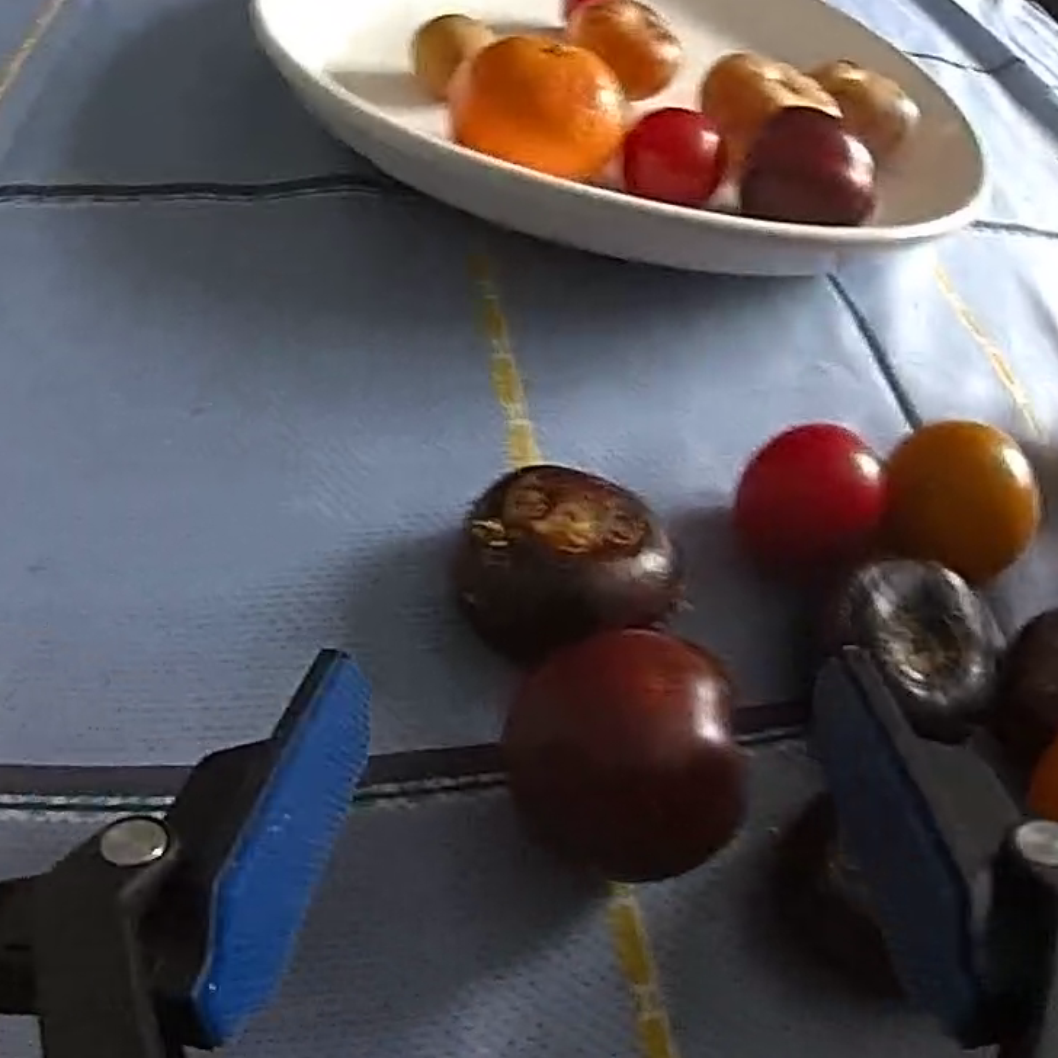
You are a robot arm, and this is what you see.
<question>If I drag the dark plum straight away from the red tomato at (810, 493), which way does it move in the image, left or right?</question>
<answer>left</answer>
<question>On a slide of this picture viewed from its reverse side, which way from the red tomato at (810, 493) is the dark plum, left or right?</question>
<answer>right</answer>
